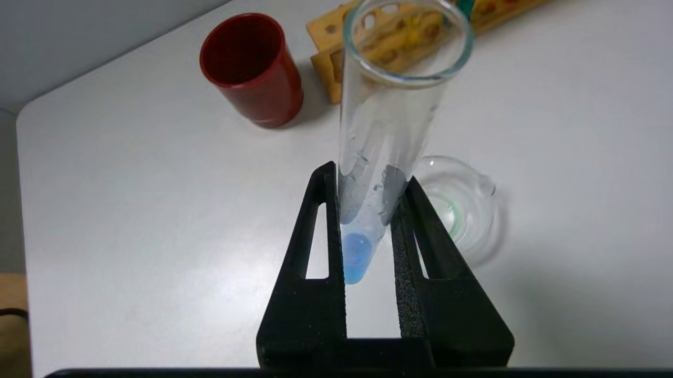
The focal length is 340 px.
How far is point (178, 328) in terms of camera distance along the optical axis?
0.330 meters

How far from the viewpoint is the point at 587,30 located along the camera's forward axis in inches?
13.67

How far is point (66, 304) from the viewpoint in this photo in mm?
364

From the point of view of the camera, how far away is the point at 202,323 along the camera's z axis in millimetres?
327

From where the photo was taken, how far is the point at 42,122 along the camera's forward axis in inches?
17.99

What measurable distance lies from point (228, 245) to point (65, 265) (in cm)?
20.1

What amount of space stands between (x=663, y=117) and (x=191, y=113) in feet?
1.588

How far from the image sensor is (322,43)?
0.293m

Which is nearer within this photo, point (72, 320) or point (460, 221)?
point (460, 221)

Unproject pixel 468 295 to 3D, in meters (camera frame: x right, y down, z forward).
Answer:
(0.030, 0.024, 0.076)

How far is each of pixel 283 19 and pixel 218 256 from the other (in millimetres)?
301

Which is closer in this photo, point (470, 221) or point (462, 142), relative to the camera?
point (470, 221)

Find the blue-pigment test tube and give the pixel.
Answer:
[387, 130]

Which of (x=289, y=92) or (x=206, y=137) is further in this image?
(x=206, y=137)

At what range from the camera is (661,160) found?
0.293 metres

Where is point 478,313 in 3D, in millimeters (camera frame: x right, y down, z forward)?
(31, 27, 72)

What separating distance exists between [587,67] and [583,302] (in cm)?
22.7

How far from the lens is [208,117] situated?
40.4cm
